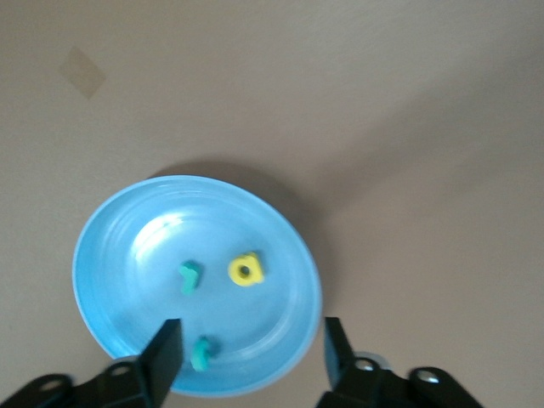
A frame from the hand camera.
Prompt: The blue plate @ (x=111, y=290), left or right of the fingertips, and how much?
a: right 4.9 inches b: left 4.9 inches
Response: b: left 4.9 inches

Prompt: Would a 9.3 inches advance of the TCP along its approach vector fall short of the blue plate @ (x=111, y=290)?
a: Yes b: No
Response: b: No

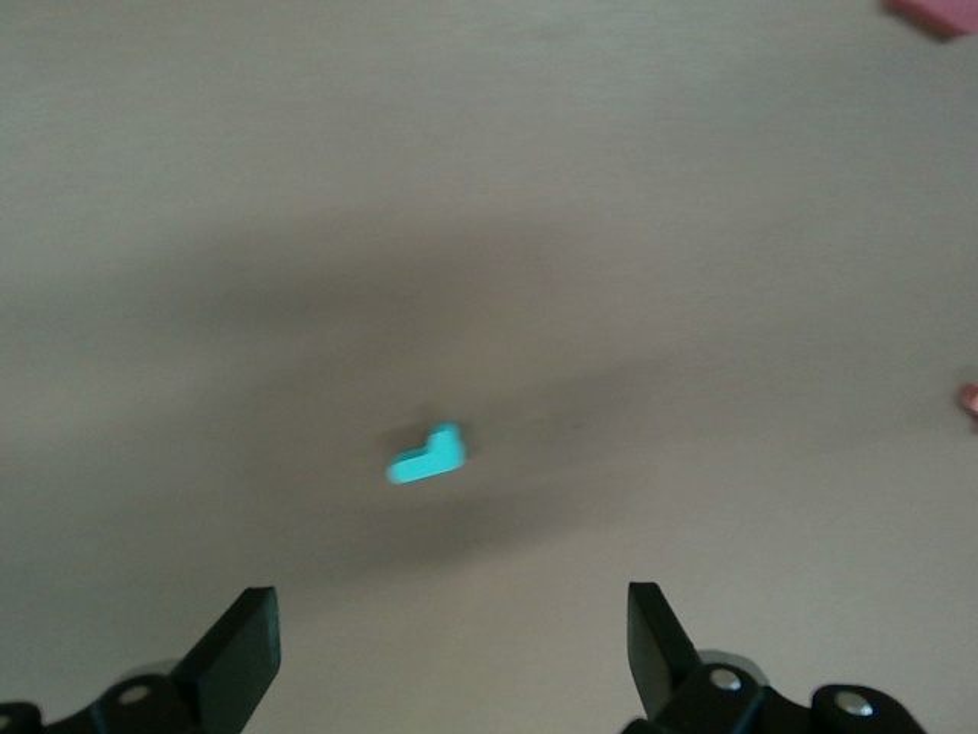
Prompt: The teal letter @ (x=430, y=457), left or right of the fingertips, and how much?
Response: left 0.5 inches

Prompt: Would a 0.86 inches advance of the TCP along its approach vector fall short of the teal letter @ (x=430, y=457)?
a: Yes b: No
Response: a: Yes

